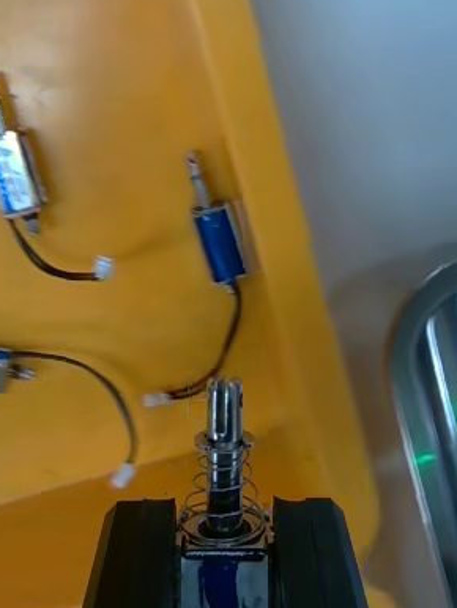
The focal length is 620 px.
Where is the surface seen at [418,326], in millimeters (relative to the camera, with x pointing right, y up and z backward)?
(71, -8, -235)

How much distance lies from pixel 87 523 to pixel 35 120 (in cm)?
16.1

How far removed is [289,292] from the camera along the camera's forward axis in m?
0.19

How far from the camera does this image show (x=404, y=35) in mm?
225

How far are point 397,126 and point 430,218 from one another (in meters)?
0.04

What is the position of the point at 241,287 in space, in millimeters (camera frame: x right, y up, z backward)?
(5, 7, -251)

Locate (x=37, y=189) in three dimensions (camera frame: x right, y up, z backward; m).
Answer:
(-0.070, 0.042, -0.223)

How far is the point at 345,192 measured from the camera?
0.25 meters

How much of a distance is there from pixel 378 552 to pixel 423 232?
0.16 meters

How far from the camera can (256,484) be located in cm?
25.5

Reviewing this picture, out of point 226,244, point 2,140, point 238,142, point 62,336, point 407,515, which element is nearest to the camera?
point 238,142

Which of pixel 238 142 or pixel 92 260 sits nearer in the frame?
pixel 238 142

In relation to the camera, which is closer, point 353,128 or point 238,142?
point 238,142

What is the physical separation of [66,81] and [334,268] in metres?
0.13

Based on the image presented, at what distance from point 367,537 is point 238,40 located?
6.61 inches

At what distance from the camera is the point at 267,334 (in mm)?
261

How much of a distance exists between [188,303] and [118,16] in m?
0.11

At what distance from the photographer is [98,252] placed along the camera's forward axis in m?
0.25

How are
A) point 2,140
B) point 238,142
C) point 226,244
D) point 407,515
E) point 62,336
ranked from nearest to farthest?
point 238,142, point 2,140, point 226,244, point 62,336, point 407,515

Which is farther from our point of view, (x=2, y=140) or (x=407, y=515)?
(x=407, y=515)

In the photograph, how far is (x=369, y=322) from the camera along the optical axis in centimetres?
26.6

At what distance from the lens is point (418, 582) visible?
0.32 meters

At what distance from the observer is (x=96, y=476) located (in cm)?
28.3
